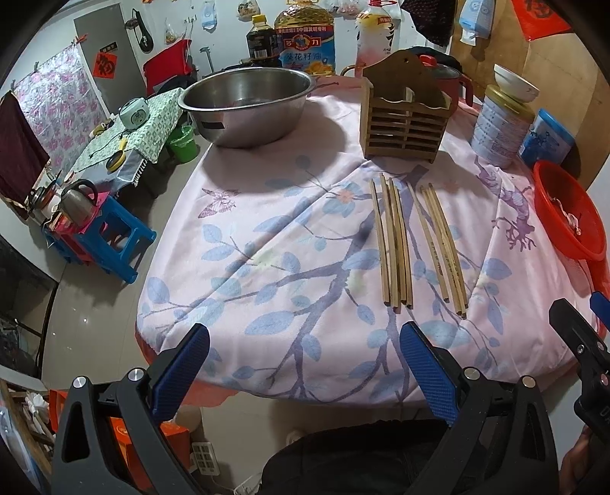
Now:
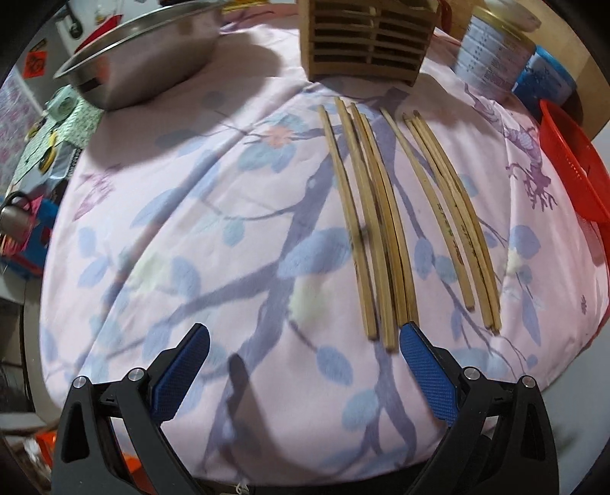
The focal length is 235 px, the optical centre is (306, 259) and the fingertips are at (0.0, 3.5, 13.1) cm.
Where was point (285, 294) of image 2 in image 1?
[344, 277]
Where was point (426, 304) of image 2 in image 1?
[417, 293]
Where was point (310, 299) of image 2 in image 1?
[357, 280]
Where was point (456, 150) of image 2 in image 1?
[452, 210]
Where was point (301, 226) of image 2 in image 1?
[355, 246]
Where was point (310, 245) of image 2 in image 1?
[359, 255]
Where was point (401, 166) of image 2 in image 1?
[413, 220]
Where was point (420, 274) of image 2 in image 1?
[415, 277]
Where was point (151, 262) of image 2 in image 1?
[268, 252]
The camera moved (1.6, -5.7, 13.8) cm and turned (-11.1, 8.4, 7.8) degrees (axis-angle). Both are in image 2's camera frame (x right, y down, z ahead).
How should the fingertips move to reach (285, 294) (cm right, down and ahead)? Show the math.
In image 1: (344, 277)
Lens distortion: small
Without the rotation = (344, 277) rotated by (11.1, -8.4, -7.8) degrees = (308, 228)
Shift in y = 228 - 294 = -66 px
Pixels from centre = 228 - 259 = -31 px
Depth = (focal length * move down - pixels from centre * move ahead) / shift = (235 * (-5.7) - (-31) * 13.8) / (-66) = (-1339.5 - (-427.8)) / (-66) = -911.7 / (-66) = 13.8 cm
Right of the camera = (x - centre x) * depth / focal length = (285 - 306) * 13.8 / 235 = -1.2 cm
Down from the camera = (y - centre y) * depth / focal length = (294 - 259) * 13.8 / 235 = 2.1 cm
From the fingertips = (right, down, depth) - fingertips = (-1.2, 2.1, 13.8) - (0.0, 3.5, 13.1) = (-1.2, -1.4, 0.7) cm
Between the fingers? maybe
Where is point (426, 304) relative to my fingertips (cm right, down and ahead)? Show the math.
In image 1: (417, 293)
Lens distortion: large, but it has little effect on this depth
Without the rotation = (417, 293) rotated by (11.1, -8.4, -7.8) degrees = (377, 234)
Shift in y = 234 - 304 = -70 px
Pixels from centre = 234 - 259 = -25 px
Depth = (focal length * move down - pixels from centre * move ahead) / shift = (235 * (-5.7) - (-25) * 13.8) / (-70) = (-1339.5 - (-345)) / (-70) = -994.5 / (-70) = 14.2 cm
Right of the camera ≈ 8.1 cm
Down from the camera ≈ 3.0 cm
From the fingertips = (right, down, depth) - fingertips = (8.1, 3.0, 14.2) - (0.0, 3.5, 13.1) = (8.1, -0.5, 1.1) cm
Between the fingers? no
